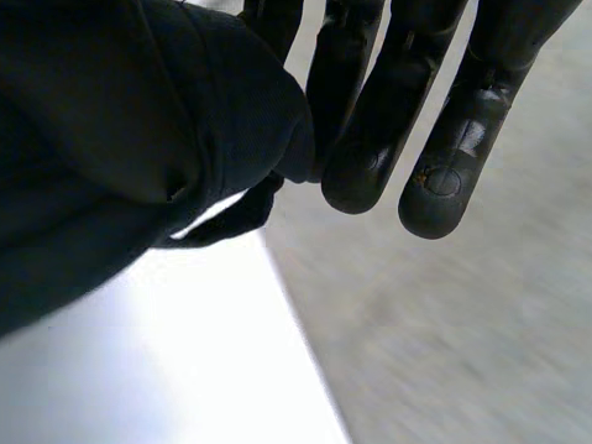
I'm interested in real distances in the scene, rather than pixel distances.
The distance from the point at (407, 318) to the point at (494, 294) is 4.0 in.
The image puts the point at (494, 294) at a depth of 21.0 in.
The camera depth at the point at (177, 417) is 14.3 in.
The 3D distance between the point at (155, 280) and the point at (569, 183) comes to 17.1 in.
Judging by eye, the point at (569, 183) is 20.5 in from the camera.
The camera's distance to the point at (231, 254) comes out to 22.9 in.
